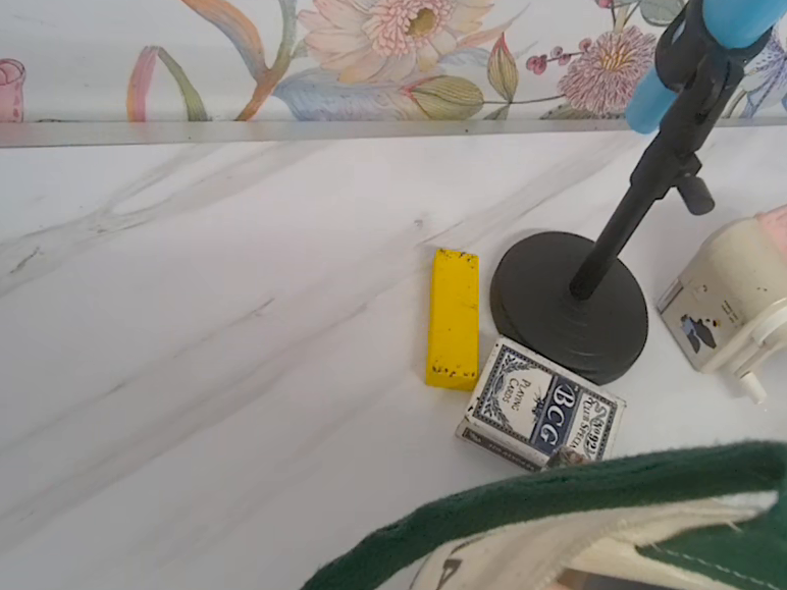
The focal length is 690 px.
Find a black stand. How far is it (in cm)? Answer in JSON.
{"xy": [570, 305], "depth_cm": 45.0}
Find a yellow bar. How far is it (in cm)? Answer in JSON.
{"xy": [455, 267], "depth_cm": 44.3}
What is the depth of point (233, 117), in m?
0.491
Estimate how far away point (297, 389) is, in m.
0.388
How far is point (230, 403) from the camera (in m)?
0.375
